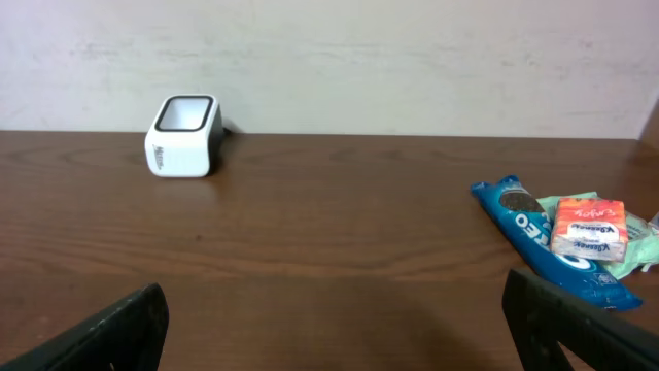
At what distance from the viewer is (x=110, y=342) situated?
0.067 metres

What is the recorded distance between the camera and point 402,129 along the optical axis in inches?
24.59

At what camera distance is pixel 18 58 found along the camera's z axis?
0.554 meters

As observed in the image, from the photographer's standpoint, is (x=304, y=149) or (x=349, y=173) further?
(x=304, y=149)

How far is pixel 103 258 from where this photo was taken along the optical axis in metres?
0.342

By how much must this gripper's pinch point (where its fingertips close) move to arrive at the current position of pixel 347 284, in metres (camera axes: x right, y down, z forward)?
(0.020, 0.060, 0.221)

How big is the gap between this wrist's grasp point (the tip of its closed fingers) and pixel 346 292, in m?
0.224

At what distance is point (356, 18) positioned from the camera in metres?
0.528

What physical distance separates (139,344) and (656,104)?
836mm

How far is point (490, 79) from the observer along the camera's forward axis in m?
0.577

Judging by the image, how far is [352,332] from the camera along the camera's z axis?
273 millimetres

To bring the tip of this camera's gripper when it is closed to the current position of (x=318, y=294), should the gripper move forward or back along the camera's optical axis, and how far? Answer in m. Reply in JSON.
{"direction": "forward", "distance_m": 0.211}

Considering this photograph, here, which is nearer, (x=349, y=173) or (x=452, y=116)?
(x=349, y=173)

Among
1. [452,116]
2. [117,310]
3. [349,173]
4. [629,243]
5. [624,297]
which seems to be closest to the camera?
[117,310]

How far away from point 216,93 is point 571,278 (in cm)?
55.8

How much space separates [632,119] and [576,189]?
283 mm

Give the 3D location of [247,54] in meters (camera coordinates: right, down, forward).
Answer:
(-0.130, -0.215, 0.550)

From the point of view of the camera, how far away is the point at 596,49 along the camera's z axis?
0.551 metres

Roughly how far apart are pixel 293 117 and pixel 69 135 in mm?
415

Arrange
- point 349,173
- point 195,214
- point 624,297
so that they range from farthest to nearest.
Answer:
point 349,173, point 195,214, point 624,297

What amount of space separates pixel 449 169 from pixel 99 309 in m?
0.468

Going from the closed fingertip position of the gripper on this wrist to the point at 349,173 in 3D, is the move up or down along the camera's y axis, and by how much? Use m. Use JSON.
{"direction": "up", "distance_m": 0.050}

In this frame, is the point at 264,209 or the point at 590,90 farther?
the point at 590,90

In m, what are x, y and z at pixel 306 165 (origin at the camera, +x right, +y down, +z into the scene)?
(-0.031, -0.029, 0.520)

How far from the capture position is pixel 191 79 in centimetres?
57.1

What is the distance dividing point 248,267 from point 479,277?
22.8cm

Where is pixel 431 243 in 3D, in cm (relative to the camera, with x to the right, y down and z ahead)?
(11.6, 6.6, 36.8)
